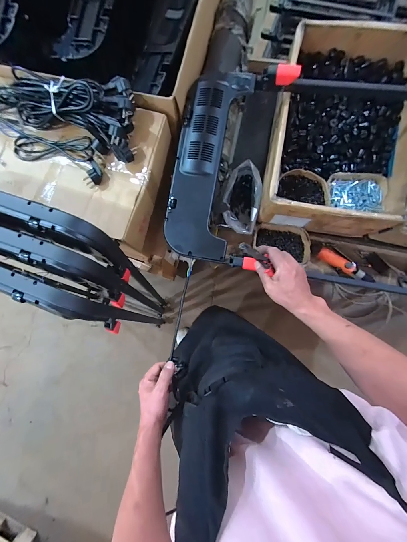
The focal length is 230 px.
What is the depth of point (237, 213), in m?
0.703
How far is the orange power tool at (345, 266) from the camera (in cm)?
75.9
